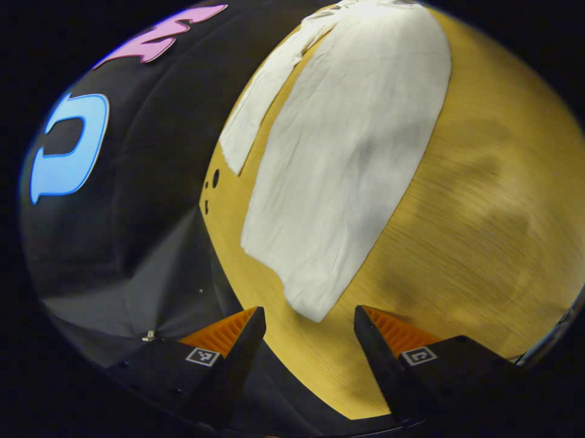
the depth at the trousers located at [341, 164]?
The trousers located at [341, 164] sits about 0.160 m away.

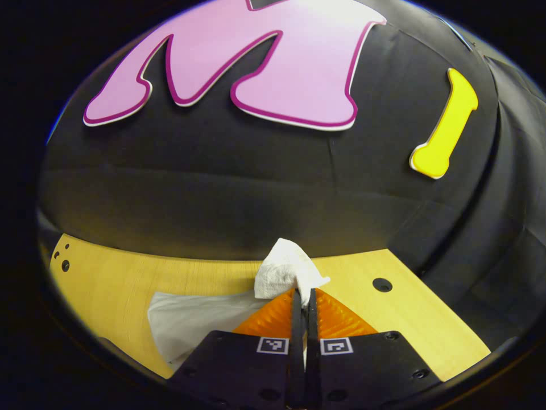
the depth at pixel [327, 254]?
Pixel [327, 254] sits about 0.386 m away.

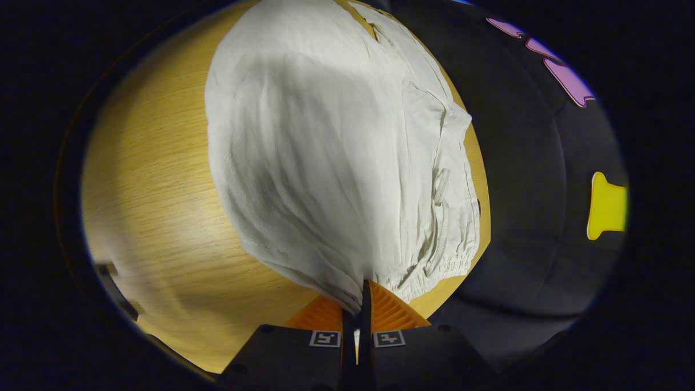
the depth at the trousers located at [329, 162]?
The trousers located at [329, 162] sits about 0.125 m away.

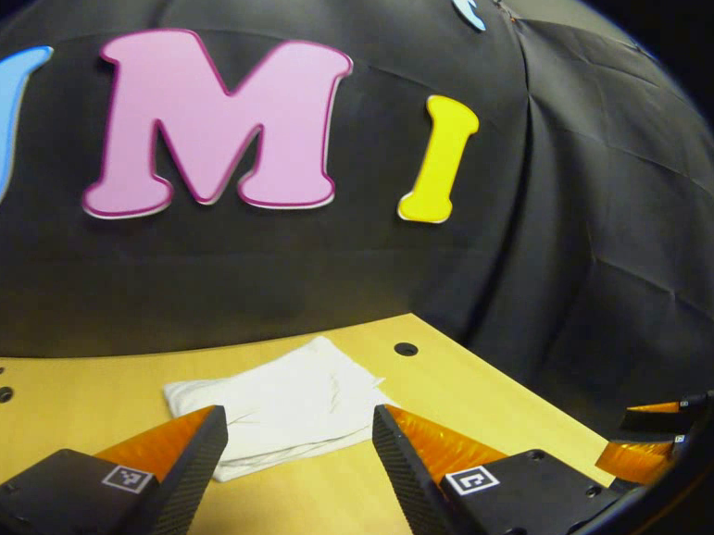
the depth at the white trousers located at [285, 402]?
The white trousers located at [285, 402] sits about 0.397 m away.

